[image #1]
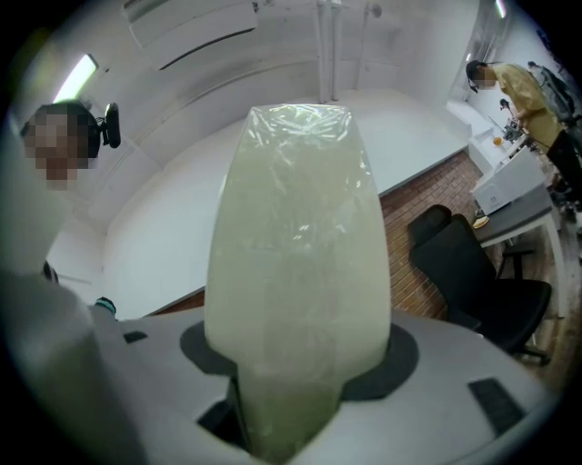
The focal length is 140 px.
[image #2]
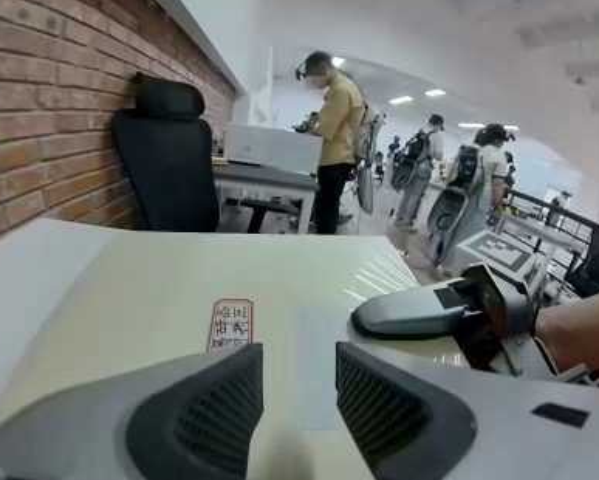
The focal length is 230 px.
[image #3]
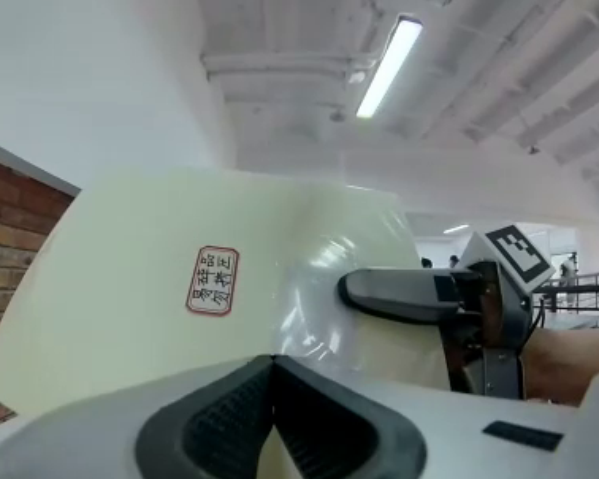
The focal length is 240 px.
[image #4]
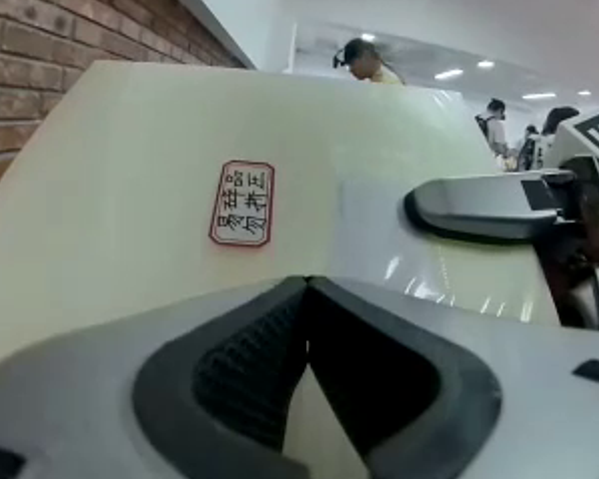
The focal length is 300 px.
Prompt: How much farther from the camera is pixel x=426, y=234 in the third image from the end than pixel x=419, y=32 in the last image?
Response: 54.4 centimeters

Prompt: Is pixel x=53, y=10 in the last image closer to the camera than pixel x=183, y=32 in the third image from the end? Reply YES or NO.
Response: YES

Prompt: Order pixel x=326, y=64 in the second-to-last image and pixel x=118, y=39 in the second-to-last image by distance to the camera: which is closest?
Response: pixel x=118, y=39 in the second-to-last image

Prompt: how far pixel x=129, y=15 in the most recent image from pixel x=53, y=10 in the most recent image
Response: about 29.9 centimeters

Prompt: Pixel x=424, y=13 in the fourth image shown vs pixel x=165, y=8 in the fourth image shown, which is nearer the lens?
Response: pixel x=165, y=8 in the fourth image shown

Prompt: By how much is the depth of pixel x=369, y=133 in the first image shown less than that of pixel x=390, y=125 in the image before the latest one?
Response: 218.4 centimeters

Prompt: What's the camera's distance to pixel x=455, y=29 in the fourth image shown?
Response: about 255.5 centimeters

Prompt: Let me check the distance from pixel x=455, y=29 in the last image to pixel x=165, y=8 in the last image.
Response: about 321.7 centimeters

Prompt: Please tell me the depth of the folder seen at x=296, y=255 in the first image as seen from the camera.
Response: about 6.3 centimeters

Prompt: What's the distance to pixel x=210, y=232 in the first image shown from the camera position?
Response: about 84.4 centimeters

